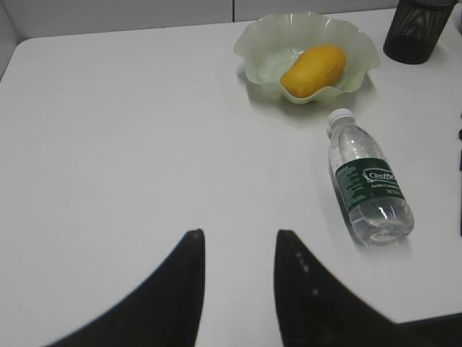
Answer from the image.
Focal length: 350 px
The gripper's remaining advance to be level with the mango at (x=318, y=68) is 41.7cm.
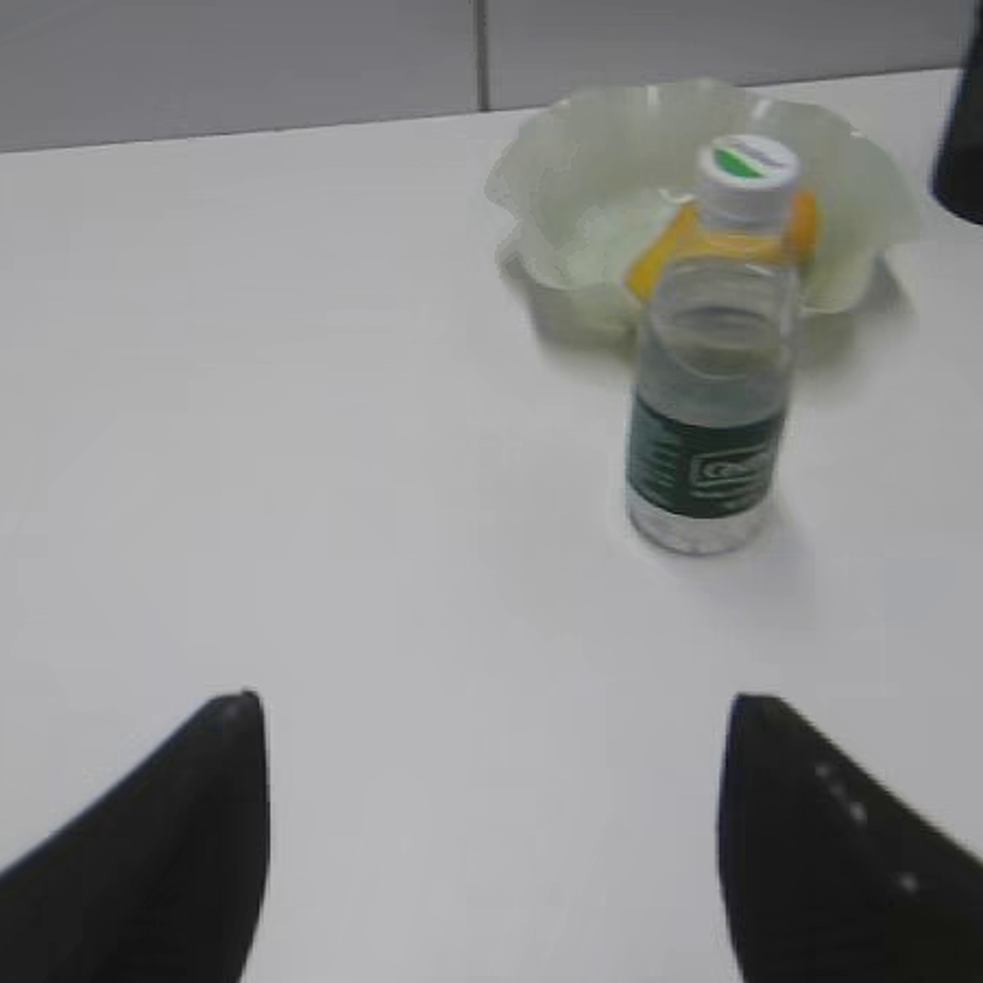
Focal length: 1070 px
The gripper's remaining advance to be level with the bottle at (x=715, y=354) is 26.9cm.
